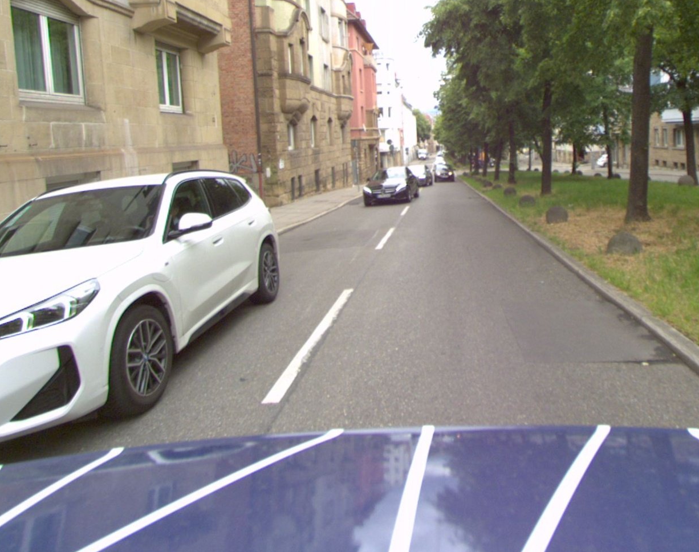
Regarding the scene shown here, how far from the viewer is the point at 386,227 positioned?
13.5 m

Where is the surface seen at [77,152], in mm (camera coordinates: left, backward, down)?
(4867, -10123, -2322)

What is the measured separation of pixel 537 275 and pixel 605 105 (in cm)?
1765

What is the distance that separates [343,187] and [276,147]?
13477 mm

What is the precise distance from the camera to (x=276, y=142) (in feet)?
68.0

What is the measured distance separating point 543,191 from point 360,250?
11502 millimetres

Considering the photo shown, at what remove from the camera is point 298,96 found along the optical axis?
21.6m

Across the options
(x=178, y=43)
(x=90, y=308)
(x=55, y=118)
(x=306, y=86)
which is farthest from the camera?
(x=306, y=86)

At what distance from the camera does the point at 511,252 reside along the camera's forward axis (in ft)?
30.0

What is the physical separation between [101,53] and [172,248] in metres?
7.91

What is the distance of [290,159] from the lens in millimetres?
22422

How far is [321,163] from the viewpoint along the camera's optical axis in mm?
27941

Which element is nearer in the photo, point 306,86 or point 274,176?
point 274,176

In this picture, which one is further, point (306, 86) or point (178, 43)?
point (306, 86)

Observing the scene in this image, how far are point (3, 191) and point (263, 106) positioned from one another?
43.1 feet

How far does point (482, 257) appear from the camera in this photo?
345 inches

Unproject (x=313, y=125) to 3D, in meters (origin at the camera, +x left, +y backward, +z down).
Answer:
(1.82, -27.59, -8.13)

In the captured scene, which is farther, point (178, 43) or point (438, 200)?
point (438, 200)

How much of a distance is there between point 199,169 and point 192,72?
105 inches

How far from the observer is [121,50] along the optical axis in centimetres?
1106

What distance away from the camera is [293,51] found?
21.1 metres

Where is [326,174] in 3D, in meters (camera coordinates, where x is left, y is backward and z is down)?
(1.13, -28.89, -5.65)

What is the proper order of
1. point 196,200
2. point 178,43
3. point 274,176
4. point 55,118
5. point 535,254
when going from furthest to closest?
point 274,176 → point 178,43 → point 55,118 → point 535,254 → point 196,200
